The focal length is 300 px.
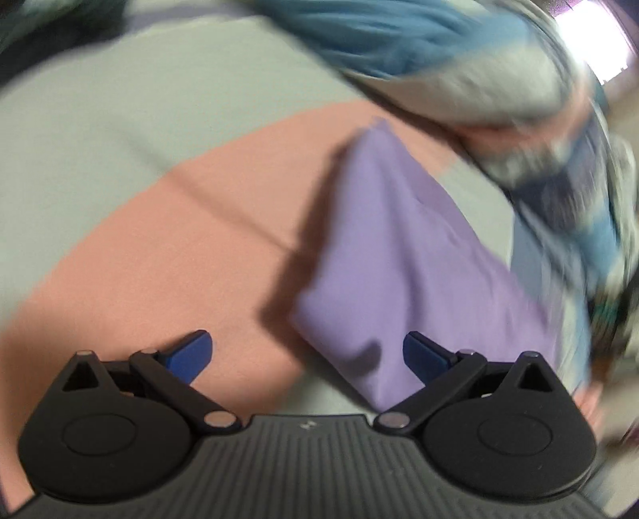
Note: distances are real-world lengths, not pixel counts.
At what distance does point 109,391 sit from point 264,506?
53 millimetres

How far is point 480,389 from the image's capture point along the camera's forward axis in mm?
84

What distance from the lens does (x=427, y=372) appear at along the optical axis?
114 millimetres

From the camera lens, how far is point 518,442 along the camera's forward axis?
0.146 ft

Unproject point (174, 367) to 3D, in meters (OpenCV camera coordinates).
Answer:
(-0.053, 0.038, 0.099)

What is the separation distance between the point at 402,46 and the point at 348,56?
2.91 inches

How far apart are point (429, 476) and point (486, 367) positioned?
5.6 centimetres

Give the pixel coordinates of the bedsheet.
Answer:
(120,168)

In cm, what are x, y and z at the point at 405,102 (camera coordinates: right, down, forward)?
(12.6, -23.1, 36.1)

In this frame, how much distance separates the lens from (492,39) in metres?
0.28

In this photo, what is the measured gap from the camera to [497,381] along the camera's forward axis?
0.08 meters

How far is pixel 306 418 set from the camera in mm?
62

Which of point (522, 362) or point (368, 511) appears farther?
point (522, 362)

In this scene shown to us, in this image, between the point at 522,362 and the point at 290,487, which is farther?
the point at 522,362

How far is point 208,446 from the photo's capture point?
5.1cm

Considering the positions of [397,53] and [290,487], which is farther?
[397,53]

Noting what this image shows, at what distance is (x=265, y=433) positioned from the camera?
0.06 m

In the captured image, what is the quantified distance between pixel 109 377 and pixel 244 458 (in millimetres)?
52
